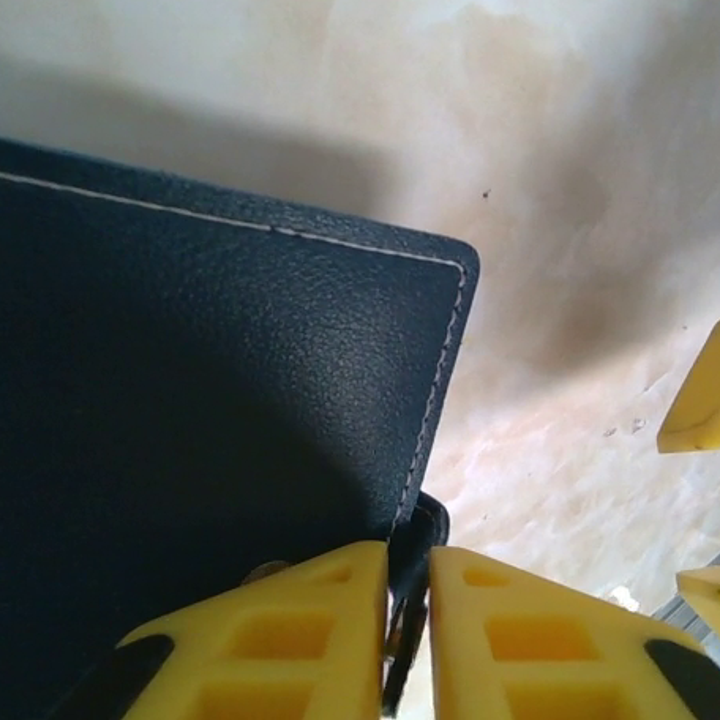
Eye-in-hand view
what correction lines the end effector up with the wallet? horizontal and vertical
In meters, please.
left by 0.027 m and up by 0.037 m
Report the depth value at the wallet. In meters, please.
0.071 m
